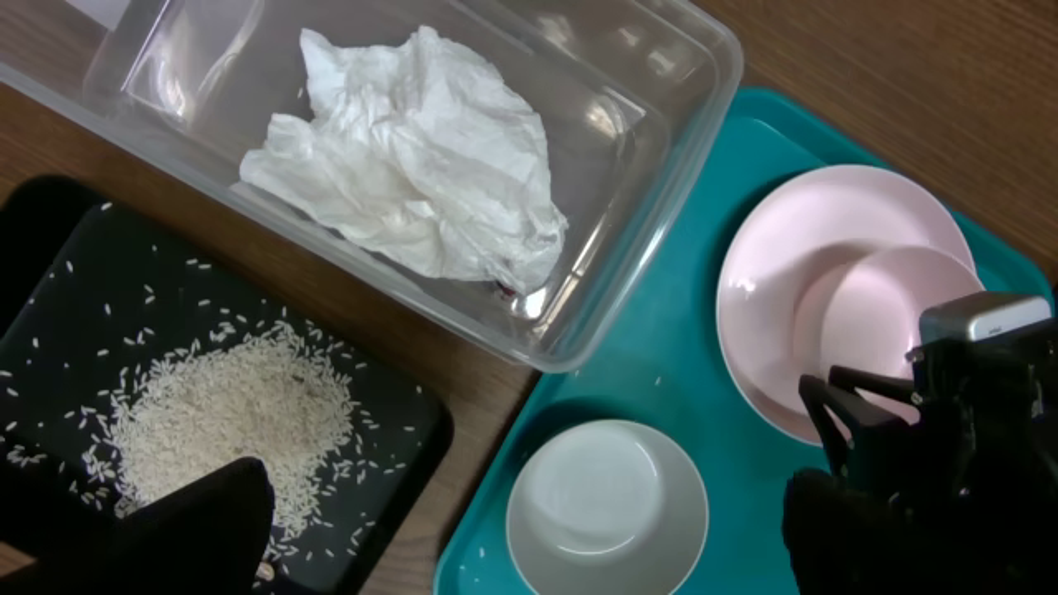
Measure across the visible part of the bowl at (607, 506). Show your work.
True size: about 12.2 cm
Edges: (508, 507), (706, 507)
Apparent size = 706 - 508 = 198 px
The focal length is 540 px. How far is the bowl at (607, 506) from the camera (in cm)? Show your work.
Depth = focal length * true size / apparent size = 540 * 12.2 / 198 = 33.3 cm
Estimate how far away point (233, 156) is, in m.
0.328
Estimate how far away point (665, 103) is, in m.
0.339
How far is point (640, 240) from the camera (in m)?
0.257
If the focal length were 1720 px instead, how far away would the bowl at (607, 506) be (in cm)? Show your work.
Depth = focal length * true size / apparent size = 1720 * 12.2 / 198 = 106.0 cm
